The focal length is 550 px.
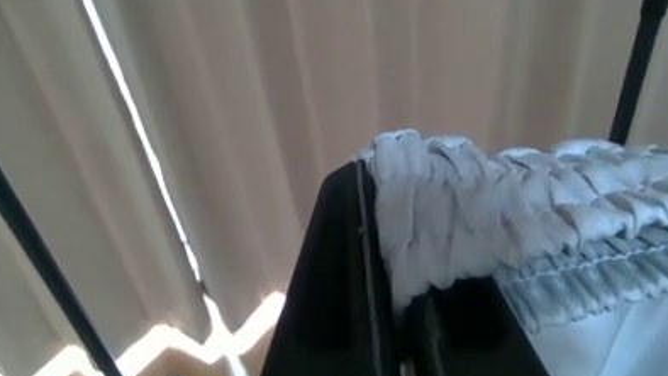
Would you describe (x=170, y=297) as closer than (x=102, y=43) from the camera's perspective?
No

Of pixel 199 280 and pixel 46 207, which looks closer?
pixel 46 207

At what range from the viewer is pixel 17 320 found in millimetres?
1117

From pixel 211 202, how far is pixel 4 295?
0.447 meters

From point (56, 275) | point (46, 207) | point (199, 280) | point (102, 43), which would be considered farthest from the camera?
point (199, 280)

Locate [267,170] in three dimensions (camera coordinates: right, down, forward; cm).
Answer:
(-12.0, -3.3, 100.7)

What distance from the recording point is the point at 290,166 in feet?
3.316

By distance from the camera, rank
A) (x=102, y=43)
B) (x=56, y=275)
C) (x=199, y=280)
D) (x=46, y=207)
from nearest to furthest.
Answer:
(x=56, y=275), (x=102, y=43), (x=46, y=207), (x=199, y=280)

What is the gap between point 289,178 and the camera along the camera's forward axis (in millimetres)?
1025

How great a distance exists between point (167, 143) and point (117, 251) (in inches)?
11.20

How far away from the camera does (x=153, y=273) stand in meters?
1.103

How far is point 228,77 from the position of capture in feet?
2.913

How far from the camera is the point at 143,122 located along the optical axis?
0.884 m

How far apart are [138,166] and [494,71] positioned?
2.082ft

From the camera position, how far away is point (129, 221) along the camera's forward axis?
3.335 feet

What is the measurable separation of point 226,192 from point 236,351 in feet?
1.283

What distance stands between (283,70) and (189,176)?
0.254 meters

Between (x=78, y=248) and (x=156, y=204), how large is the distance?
18.3cm

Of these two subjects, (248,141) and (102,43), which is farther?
(248,141)

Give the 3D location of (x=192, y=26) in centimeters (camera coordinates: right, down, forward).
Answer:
(-20.9, -24.1, 83.5)

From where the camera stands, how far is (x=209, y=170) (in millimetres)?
994

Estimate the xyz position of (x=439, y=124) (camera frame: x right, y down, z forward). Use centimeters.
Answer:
(19.8, -12.0, 104.7)

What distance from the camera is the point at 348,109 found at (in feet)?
3.203
